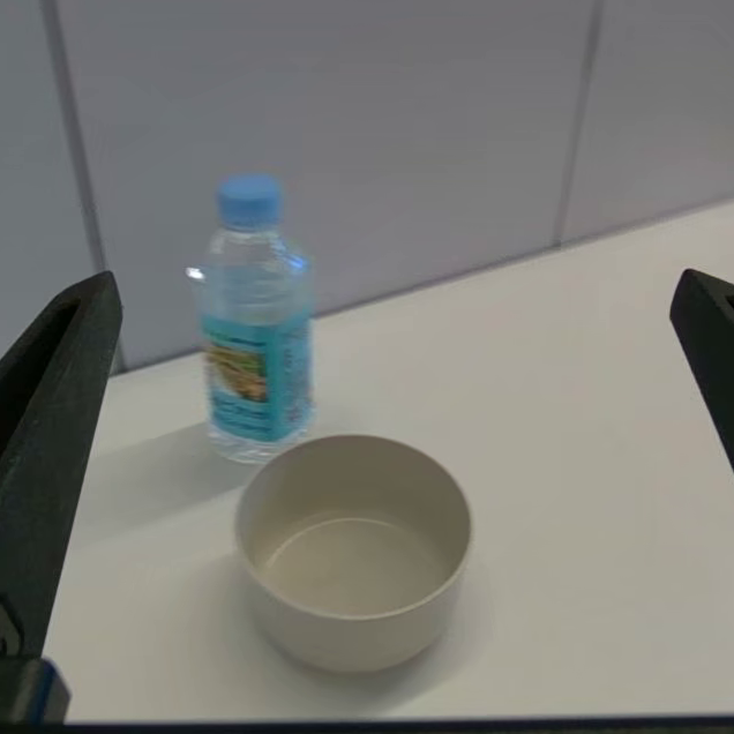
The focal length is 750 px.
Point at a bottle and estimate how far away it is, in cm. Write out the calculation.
Location: (254, 287)
Endpoints: (201, 325), (311, 311)
Size in the image = √((311 − 201)² + (325 − 311)²) = 111 px
Actual size ≈ 6.2 cm
Depth = focal length × actual size ÷ size in the image = 750 × 6.2 ÷ 111 = 41.9 cm
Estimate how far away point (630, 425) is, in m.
0.495
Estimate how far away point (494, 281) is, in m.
0.652
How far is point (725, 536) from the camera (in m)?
0.417
